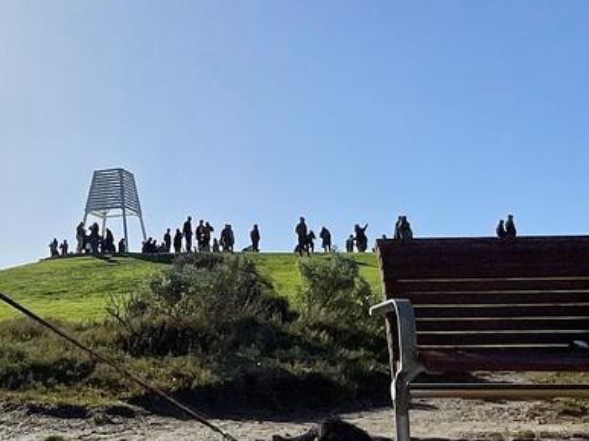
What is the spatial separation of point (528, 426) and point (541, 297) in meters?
1.96

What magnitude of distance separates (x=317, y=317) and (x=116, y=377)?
351cm

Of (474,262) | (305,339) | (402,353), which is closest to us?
(402,353)

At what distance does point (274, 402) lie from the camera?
28.9ft

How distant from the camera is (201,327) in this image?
11747 millimetres

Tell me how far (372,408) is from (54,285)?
24034mm

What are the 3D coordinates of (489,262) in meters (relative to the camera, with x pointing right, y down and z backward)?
(1.01, 0.21, -5.53)

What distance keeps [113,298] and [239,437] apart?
9.05m

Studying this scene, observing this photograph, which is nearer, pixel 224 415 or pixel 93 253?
pixel 224 415

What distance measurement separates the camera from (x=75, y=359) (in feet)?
33.5

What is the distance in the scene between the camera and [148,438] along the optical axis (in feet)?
21.7

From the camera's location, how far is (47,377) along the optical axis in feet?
31.4

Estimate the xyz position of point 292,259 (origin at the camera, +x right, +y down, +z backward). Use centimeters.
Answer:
(-8, 142, -4008)

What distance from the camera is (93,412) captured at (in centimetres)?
775

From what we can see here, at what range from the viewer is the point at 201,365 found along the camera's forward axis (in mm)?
9820

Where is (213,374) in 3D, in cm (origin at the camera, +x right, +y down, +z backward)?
(-70, 131, -916)

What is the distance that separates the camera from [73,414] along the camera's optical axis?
766 cm

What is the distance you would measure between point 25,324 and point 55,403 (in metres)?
6.71

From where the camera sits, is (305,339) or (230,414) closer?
(230,414)

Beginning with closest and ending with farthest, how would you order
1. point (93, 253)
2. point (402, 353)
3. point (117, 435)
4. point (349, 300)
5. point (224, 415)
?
point (402, 353) → point (117, 435) → point (224, 415) → point (349, 300) → point (93, 253)

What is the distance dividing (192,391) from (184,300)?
396 cm

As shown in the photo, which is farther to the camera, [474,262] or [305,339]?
[305,339]

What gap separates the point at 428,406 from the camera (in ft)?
30.3
